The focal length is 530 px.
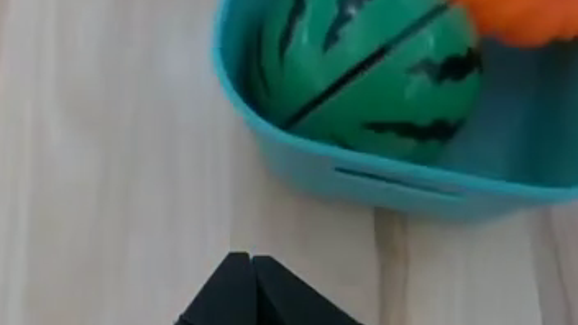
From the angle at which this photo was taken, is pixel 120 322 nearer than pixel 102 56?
Yes

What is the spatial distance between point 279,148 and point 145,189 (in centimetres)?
6.7

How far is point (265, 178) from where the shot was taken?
0.182 m

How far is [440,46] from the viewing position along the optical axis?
14.0cm

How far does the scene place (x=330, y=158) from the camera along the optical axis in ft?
0.431

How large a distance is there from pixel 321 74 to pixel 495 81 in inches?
3.07

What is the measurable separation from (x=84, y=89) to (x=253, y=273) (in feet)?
0.424

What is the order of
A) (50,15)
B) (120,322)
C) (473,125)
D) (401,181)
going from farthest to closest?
(50,15), (473,125), (120,322), (401,181)

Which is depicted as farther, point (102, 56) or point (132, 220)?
point (102, 56)

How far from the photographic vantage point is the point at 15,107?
18.9cm

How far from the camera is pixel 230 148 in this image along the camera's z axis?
0.610 ft

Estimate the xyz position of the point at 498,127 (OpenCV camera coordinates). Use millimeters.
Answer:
(66, -11, 183)

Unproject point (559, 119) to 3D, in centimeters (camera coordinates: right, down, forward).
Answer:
(7.9, -1.2, 17.1)

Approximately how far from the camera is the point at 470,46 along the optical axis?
146mm

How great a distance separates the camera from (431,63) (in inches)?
5.49

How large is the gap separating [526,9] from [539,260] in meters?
0.076

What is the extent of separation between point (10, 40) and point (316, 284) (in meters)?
0.150

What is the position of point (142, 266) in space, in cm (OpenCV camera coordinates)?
(-4.9, 3.5, 17.0)

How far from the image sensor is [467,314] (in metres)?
0.169

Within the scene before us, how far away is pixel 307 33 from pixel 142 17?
0.091 m

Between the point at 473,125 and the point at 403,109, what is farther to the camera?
the point at 473,125

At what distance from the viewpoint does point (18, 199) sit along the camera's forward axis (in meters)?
0.176

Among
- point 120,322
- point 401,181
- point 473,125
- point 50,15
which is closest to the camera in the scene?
point 401,181
